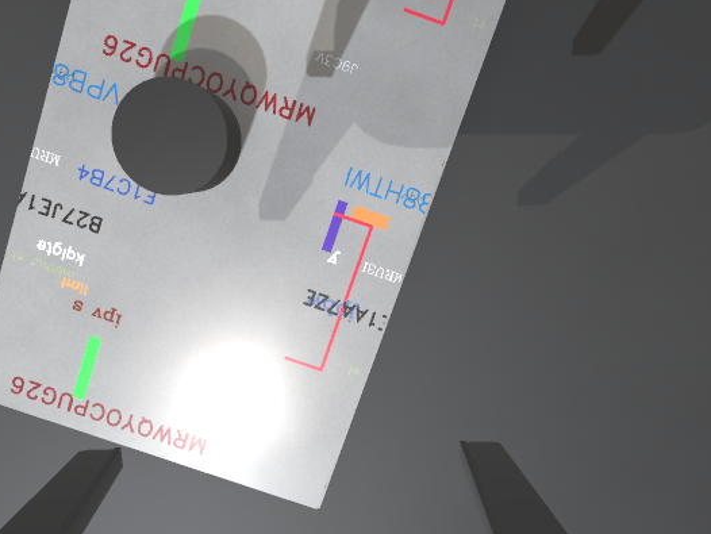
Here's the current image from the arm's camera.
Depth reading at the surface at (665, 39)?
20.3 cm
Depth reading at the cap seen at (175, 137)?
17.8 cm
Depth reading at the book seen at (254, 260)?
20.5 cm
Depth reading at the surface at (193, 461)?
21.5 cm
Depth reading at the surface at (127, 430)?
21.3 cm
